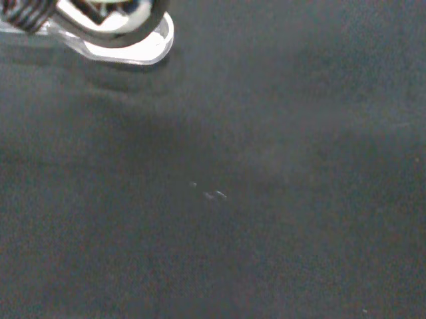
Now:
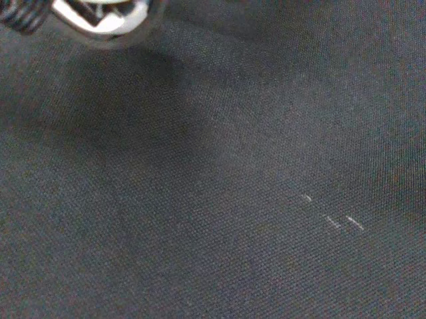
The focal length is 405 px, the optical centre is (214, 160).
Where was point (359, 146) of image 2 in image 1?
[228, 149]
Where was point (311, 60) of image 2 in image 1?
[200, 100]
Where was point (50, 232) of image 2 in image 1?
[51, 218]
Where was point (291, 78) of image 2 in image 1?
[187, 113]
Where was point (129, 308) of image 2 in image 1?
[95, 252]
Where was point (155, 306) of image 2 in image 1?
[108, 250]
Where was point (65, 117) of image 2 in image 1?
[55, 156]
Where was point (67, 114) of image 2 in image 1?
[56, 154]
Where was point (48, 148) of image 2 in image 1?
[47, 174]
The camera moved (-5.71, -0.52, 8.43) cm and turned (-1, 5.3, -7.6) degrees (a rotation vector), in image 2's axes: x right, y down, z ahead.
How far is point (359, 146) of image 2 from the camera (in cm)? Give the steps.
In image 1: (228, 149)
Lens distortion: small
Corrected for the turn = (228, 149) rotated by (1, -5.3, 7.6) degrees = (192, 141)
Parallax in x = 192 - 359 = -167 px
Pixels from centre = 192 - 214 = -22 px
Depth = (focal length × move right - pixels from centre × move ahead) / parallax = (405 × (-5.71) - (-22) × 8.43) / (-167) = (-2312.55 - (-185.46)) / (-167) = -2127.09 / (-167) = 12.7 cm
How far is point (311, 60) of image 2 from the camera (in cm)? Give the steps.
In image 1: (200, 100)
Lens distortion: small
Corrected for the turn = (200, 100) rotated by (1, -5.3, 7.6) degrees = (171, 89)
Parallax in x = 171 - 311 = -140 px
Pixels from centre = 171 - 214 = -43 px
Depth = (focal length × move right - pixels from centre × move ahead) / parallax = (405 × (-5.71) - (-43) × 8.43) / (-140) = (-2312.55 - (-362.49)) / (-140) = -1950.06 / (-140) = 13.9 cm
